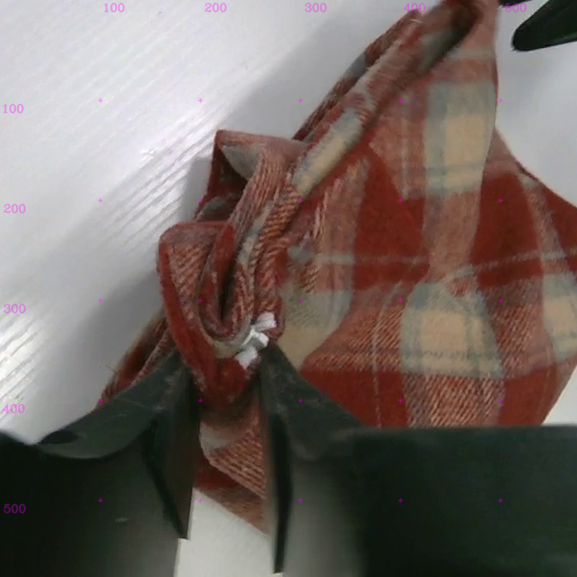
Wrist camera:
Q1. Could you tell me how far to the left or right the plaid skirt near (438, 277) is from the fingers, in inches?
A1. right 3.4 inches

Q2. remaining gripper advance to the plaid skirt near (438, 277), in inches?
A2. 1.9 inches

